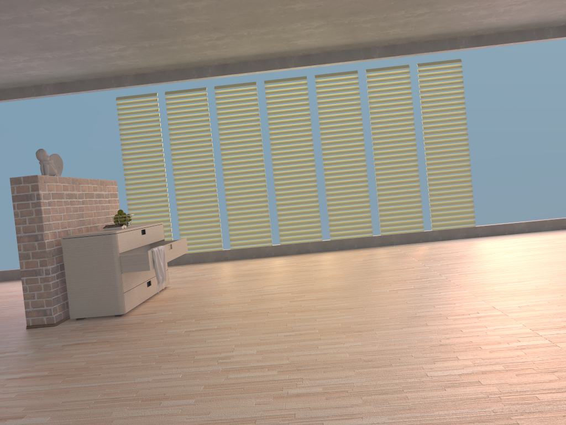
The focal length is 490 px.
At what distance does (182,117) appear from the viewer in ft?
20.5

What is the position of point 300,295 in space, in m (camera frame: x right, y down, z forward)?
(0.13, 0.62, 3.63)

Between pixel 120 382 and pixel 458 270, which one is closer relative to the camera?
pixel 120 382

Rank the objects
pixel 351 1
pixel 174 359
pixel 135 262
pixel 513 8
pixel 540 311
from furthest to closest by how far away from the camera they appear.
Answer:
pixel 513 8 → pixel 351 1 → pixel 135 262 → pixel 540 311 → pixel 174 359

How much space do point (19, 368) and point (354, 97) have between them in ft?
15.8

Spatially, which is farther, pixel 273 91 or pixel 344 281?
pixel 273 91

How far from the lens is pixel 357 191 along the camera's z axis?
617 cm

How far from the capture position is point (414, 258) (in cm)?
492

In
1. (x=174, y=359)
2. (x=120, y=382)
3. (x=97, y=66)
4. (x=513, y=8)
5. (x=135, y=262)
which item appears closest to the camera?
(x=120, y=382)

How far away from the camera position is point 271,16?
4709 millimetres

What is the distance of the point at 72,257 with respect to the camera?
3498mm

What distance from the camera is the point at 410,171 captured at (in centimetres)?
613

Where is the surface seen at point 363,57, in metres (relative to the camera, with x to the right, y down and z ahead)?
(1.00, -1.92, 6.08)

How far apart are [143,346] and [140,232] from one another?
148 centimetres

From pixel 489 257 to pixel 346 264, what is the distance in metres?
1.34

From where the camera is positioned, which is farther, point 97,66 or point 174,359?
point 97,66

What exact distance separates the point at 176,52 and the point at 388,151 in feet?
9.20

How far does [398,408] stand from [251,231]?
15.5 ft

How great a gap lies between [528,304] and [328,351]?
127 centimetres

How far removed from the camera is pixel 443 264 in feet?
14.3

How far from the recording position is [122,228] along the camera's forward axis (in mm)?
3866

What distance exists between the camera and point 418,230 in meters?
6.17

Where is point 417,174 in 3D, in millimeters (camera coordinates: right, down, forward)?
(1678, -474, 6136)
